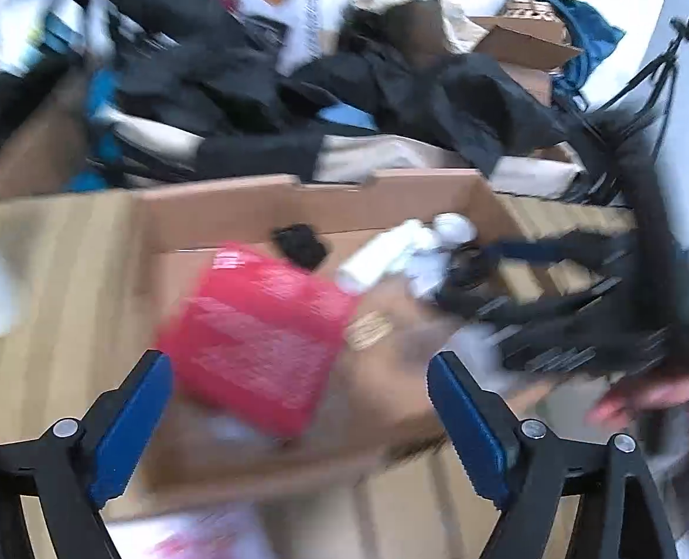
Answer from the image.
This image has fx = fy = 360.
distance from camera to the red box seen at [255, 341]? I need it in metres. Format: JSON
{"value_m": 0.209}
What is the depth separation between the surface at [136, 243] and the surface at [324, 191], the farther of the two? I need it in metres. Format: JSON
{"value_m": 0.061}
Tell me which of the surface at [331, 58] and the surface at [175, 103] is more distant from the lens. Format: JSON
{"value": "surface at [331, 58]"}
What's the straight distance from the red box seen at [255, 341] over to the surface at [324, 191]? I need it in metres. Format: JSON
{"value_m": 0.137}
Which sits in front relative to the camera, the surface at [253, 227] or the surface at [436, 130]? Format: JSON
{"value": "surface at [253, 227]"}
